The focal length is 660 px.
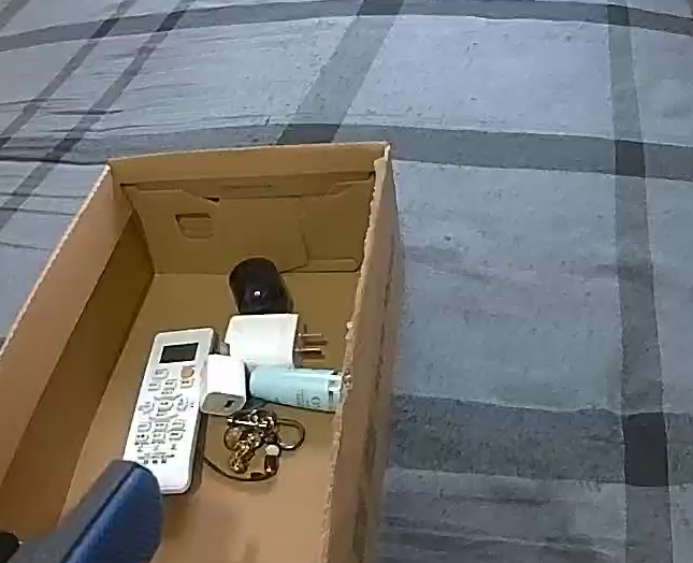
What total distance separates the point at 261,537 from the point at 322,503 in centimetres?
4.3

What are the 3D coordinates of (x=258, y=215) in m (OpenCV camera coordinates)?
(-0.066, -0.049, 0.490)

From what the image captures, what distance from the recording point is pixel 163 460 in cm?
39.1

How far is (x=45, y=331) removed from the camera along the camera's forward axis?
0.394m

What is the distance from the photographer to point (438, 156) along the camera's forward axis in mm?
599

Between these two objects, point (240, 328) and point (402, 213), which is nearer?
point (240, 328)

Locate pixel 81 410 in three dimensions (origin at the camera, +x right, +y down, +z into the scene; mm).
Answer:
(-190, 90, 436)

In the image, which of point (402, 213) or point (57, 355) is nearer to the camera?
point (57, 355)

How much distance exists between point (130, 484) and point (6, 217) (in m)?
0.637

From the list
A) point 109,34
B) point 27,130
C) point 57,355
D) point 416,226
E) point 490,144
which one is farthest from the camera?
point 109,34

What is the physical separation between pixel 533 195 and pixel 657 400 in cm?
22.1

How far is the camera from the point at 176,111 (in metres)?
0.731

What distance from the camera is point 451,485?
0.377 m

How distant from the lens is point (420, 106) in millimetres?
658

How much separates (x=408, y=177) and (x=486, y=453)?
0.279 m

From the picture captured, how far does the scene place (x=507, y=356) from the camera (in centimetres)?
43.6

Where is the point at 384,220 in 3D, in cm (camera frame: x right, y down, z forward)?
(2.2, -3.7, 39.8)

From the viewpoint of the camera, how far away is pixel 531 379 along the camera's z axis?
420 mm

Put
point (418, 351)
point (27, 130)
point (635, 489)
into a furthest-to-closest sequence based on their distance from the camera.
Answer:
point (27, 130) → point (418, 351) → point (635, 489)

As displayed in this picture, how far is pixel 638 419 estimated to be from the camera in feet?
1.257

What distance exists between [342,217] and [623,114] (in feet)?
1.087

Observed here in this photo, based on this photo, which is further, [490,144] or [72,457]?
[490,144]

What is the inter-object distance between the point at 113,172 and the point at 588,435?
15.13 inches
